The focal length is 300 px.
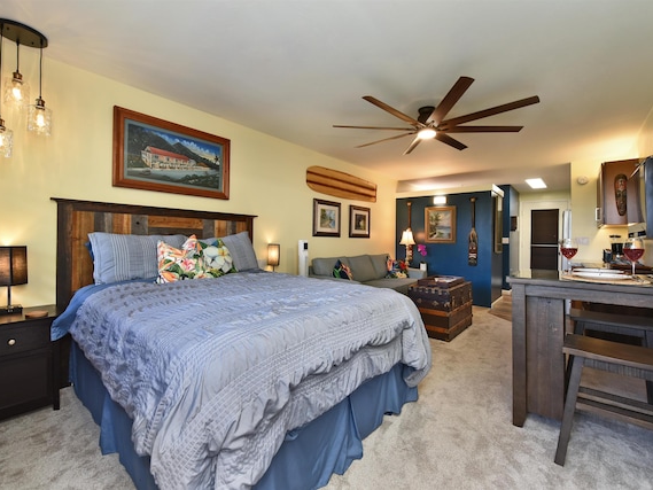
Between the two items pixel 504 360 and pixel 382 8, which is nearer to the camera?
pixel 382 8

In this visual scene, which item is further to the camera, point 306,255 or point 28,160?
point 306,255

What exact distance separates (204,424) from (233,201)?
3.05 metres

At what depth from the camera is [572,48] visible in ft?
7.02

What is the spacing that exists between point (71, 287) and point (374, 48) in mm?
3076

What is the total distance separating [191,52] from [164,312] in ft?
6.51

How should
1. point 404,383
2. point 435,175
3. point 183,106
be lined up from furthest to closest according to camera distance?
point 435,175
point 183,106
point 404,383

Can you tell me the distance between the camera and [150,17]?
78.4 inches

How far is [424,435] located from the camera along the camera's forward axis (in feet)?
6.10

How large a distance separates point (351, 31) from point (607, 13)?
1.57 meters

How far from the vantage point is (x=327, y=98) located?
3007mm

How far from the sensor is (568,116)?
3216mm

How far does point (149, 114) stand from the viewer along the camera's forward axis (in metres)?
3.04

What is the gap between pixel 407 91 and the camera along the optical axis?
2.82m

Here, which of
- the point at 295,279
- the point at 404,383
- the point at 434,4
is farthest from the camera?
the point at 295,279

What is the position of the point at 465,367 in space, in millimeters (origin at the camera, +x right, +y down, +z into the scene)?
(1329, 1172, 2852)

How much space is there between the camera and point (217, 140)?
11.6 ft

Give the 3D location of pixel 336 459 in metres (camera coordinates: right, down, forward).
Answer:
(0.06, 1.11, 1.57)

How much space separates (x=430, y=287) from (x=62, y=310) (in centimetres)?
372

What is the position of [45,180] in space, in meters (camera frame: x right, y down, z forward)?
(-2.26, -0.52, 2.51)

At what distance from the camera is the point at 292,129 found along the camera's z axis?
152 inches

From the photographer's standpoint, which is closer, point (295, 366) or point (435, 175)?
point (295, 366)

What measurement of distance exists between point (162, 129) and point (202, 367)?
9.44 feet
